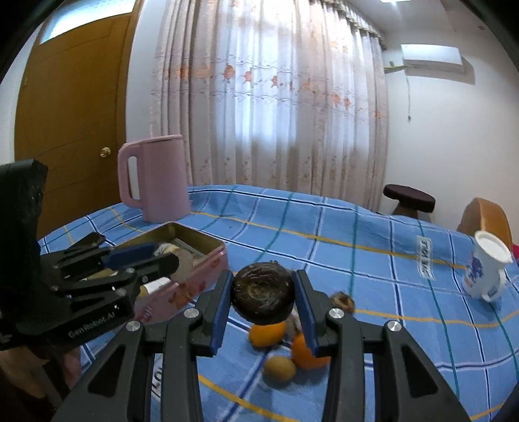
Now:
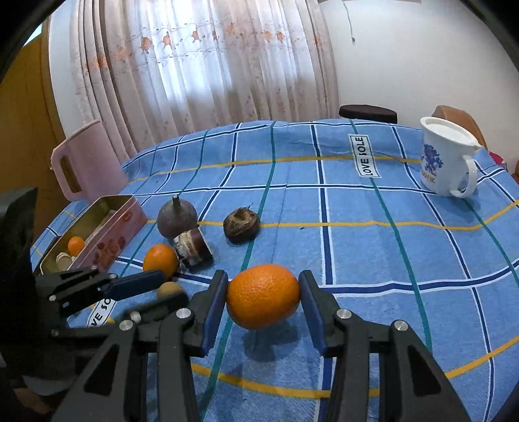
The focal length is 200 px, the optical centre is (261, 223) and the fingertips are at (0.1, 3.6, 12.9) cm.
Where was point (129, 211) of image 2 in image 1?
[218, 258]
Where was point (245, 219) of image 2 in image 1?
[347, 304]
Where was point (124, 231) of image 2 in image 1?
[208, 276]
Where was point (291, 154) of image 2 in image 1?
[369, 243]
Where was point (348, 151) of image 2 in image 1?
[414, 252]
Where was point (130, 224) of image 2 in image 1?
[215, 270]
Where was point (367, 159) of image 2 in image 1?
[426, 261]
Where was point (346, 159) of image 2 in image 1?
[410, 258]
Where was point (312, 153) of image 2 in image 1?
[386, 247]
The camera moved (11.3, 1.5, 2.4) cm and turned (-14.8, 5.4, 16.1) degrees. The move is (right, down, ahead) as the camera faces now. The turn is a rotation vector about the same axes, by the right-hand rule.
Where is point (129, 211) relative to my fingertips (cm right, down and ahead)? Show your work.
Match in image 1: (218, 258)
Lens distortion: too large to triangulate
Depth by eye ~ 24.3 cm
Right of the camera ~ -19.2 cm
Down from the camera ~ -1.8 cm
Offset = (right, down, depth) - fingertips = (-19.2, -1.8, 24.3) - (0.1, 3.6, 12.9) = (-19.3, -5.4, 11.4) cm
Between the fingers? no
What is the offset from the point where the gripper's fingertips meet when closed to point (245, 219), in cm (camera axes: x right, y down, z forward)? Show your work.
Match in image 1: (347, 304)
Lens distortion: too large to triangulate
Depth by eye ~ 20.3 cm
Right of the camera = (x - centre x) * depth / focal length = (245 - 261) * 20.3 / 200 = -1.6 cm
Down from the camera = (y - centre y) * depth / focal length = (219 - 223) * 20.3 / 200 = -0.4 cm
Offset = (right, down, depth) - fingertips = (-1.6, -0.4, 20.3) - (0.1, 3.6, 12.9) = (-1.7, -4.0, 7.4) cm
Between the fingers? no
